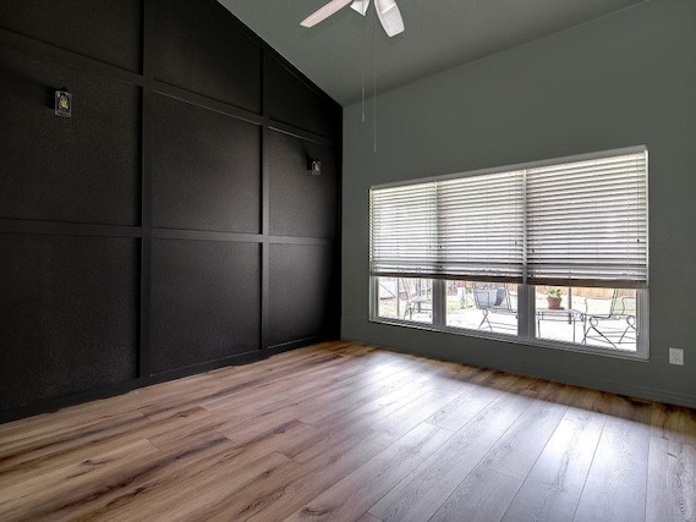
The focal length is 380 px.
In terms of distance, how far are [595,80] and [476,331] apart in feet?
8.29

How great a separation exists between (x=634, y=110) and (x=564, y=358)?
2151 millimetres

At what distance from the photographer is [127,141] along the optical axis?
3.11 m

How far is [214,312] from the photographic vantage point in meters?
3.74

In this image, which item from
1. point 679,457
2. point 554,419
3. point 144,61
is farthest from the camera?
point 144,61

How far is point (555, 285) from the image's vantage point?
3539 millimetres

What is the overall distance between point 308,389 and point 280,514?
5.14 ft

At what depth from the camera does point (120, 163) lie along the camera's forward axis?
3.07 metres

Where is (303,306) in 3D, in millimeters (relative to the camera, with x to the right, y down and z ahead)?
(-552, 561, 4705)

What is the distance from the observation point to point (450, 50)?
12.8 ft

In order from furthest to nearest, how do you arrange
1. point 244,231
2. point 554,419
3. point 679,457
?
1. point 244,231
2. point 554,419
3. point 679,457

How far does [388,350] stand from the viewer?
4.64 meters

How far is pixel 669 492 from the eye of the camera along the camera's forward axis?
75.5 inches

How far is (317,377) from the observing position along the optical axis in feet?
11.7

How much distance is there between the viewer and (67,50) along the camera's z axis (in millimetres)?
2768

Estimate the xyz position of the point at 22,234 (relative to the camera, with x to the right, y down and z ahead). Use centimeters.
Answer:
(-229, -19, 259)

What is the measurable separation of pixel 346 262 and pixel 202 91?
8.64ft

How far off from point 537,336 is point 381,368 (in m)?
1.53

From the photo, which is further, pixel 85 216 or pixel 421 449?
pixel 85 216

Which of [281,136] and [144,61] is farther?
[281,136]

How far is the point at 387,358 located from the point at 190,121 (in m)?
3.16

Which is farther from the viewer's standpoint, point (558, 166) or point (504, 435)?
point (558, 166)

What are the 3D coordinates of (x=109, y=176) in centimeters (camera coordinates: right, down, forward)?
(-193, -68, 301)
